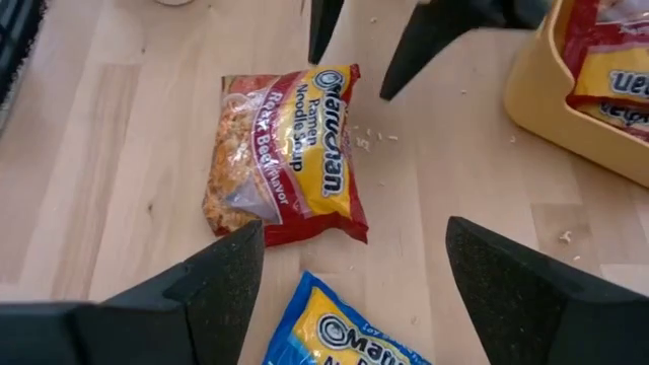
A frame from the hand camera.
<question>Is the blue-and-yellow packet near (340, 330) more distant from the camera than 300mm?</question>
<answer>Nope</answer>
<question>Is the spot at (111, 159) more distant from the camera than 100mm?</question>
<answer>Yep</answer>
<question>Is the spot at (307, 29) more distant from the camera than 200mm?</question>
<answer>Yep</answer>
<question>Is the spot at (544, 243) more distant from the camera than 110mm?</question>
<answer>Yep</answer>
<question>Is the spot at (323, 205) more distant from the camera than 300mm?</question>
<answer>Nope</answer>
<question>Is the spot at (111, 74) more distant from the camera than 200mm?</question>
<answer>Yep</answer>
